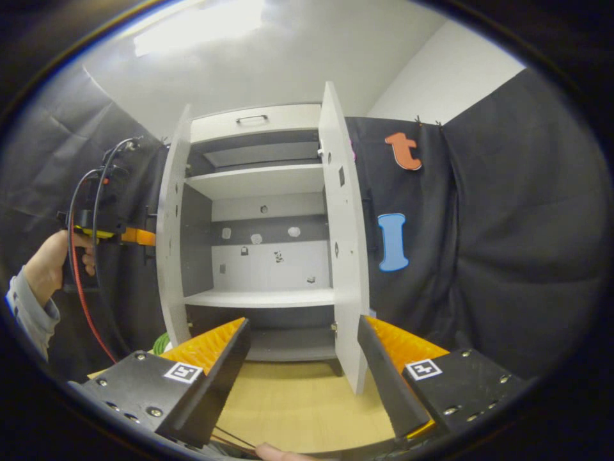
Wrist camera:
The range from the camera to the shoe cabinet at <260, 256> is 33.1 inches.
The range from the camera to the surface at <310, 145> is 28.8 inches.
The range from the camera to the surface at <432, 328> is 35.0 inches.
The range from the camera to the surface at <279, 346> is 24.0 inches.
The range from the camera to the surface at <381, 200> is 37.9 inches.
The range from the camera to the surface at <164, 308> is 12.7 inches.
